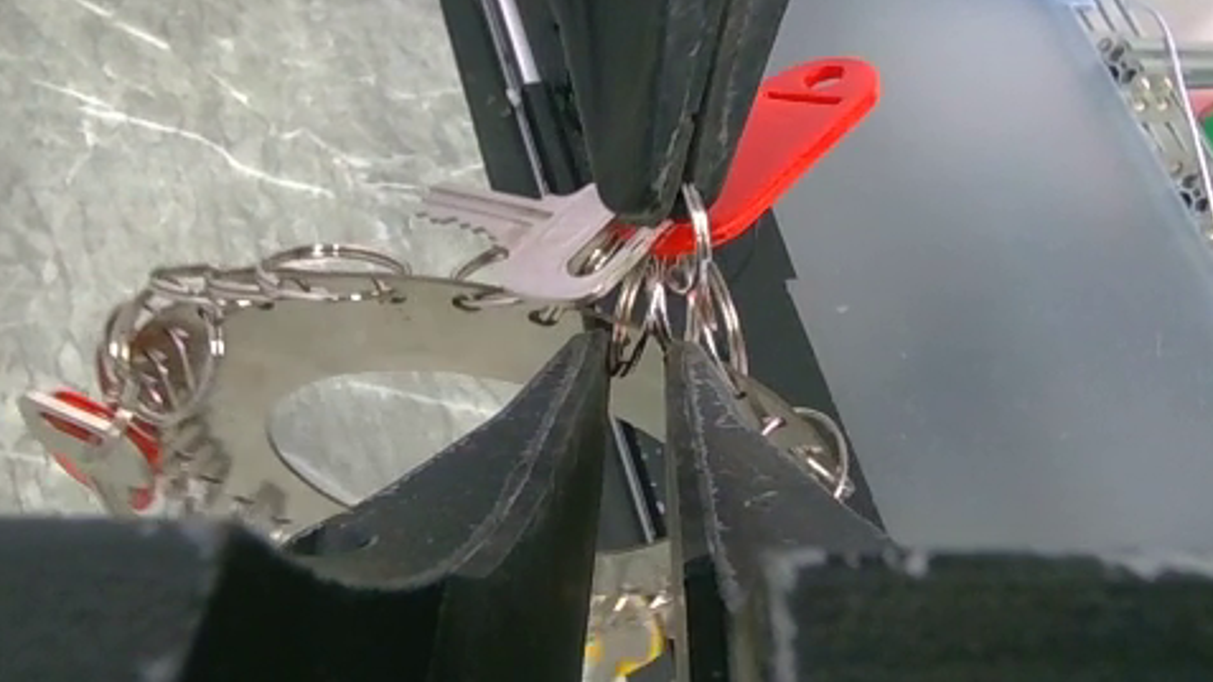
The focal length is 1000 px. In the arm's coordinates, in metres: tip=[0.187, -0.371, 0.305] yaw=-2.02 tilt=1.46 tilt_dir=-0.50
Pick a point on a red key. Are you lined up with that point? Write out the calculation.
Red key: pixel (809, 105)
Spot straight below the gripper: (633, 363)
Error right in the image ~ 0.014 m
Error up in the image ~ 0.030 m
Image right, in the arm's axes = (cos(yaw), sin(yaw)) = (cos(-2.02), sin(-2.02)) = (-0.434, -0.901)
Image up, in the arm's axes = (-sin(yaw), cos(yaw)) = (0.901, -0.434)
Move = error right * image right + error up * image up = 0.014 * (-0.434, -0.901) + 0.030 * (0.901, -0.434) = (0.021, -0.026) m
Target = tip + move = (0.187, -0.371) + (0.021, -0.026) = (0.208, -0.397) m
Distance to move = sqrt(0.021**2 + (-0.026)**2) = 0.033 m
Lined up (within 0.02 m)? 0.033 >= 0.02, so no
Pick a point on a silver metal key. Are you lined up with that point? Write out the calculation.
Silver metal key: pixel (560, 250)
Spot straight below the gripper: (633, 363)
Error right in the image ~ -0.013 m
Error up in the image ~ 0.015 m
Image right, in the arm's axes = (cos(yaw), sin(yaw)) = (cos(-2.02), sin(-2.02)) = (-0.434, -0.901)
Image up, in the arm's axes = (-sin(yaw), cos(yaw)) = (0.901, -0.434)
Move = error right * image right + error up * image up = -0.013 * (-0.434, -0.901) + 0.015 * (0.901, -0.434) = (0.019, 0.005) m
Target = tip + move = (0.187, -0.371) + (0.019, 0.005) = (0.206, -0.366) m
Distance to move = sqrt(0.019**2 + 0.005**2) = 0.01965 m
Lined up (within 0.02 m)? 0.01965 < 0.02, so yes
